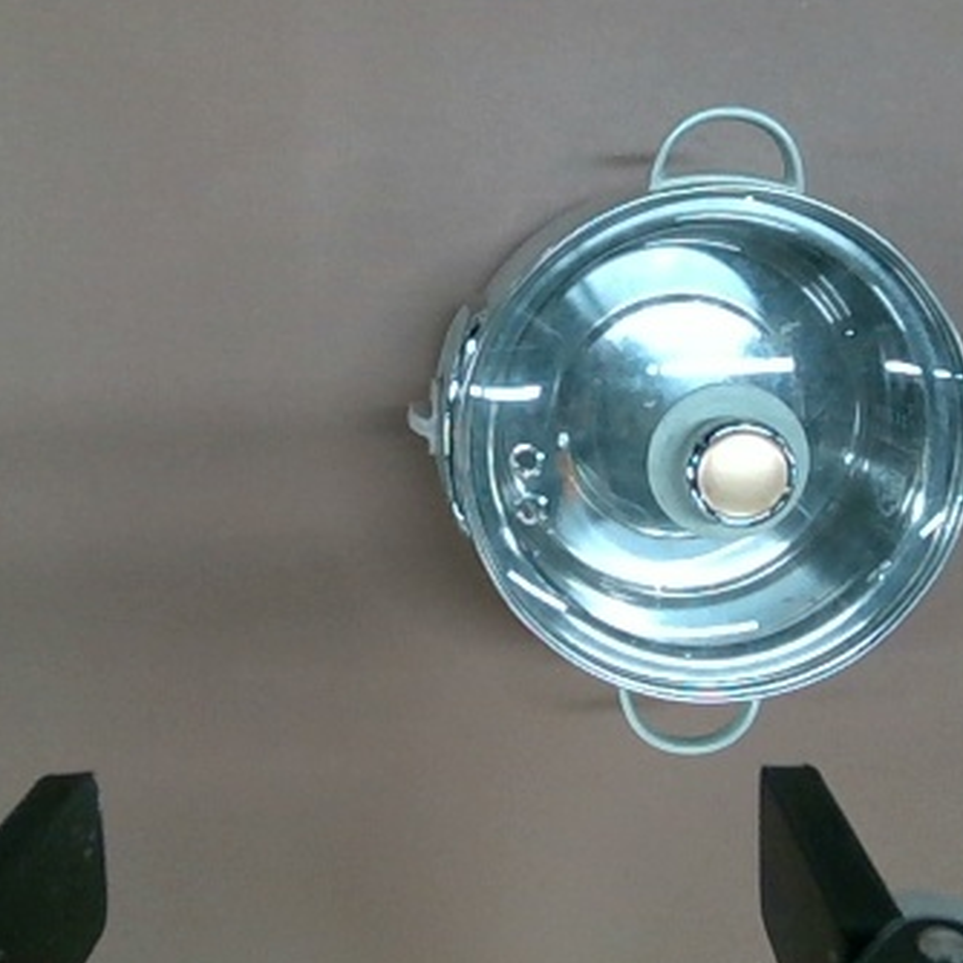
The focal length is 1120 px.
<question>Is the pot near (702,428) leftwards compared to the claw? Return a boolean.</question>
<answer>False</answer>
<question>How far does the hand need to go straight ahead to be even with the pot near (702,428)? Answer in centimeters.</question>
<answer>30.8</answer>
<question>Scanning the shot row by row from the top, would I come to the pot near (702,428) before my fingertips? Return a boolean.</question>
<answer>True</answer>
